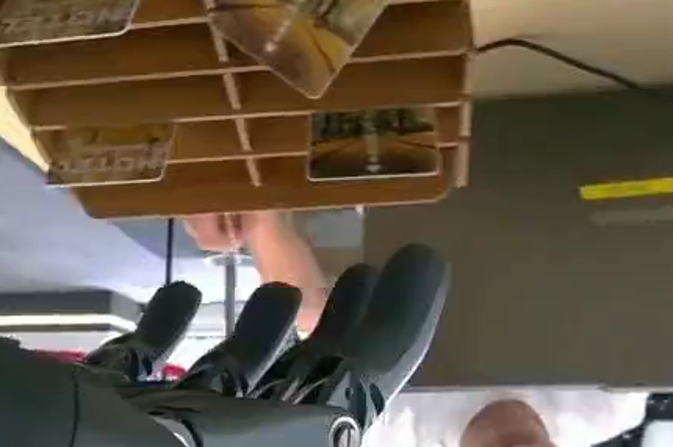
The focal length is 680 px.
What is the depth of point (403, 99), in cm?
29.1
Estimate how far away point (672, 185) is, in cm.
44.0
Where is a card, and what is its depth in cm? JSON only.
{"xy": [371, 144], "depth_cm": 28.5}
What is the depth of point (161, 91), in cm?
31.0
